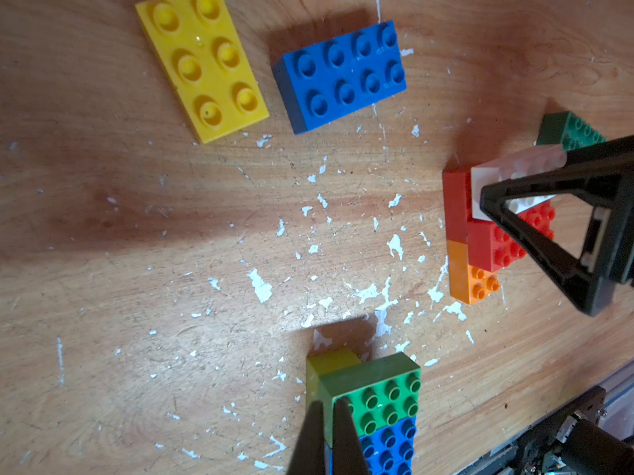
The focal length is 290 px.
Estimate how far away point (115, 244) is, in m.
0.13
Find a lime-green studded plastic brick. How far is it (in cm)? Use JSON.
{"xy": [379, 384], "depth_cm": 17.1}
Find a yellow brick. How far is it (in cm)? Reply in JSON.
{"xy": [189, 27], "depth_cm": 11.1}
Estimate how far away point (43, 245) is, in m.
0.12
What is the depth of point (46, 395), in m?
0.13
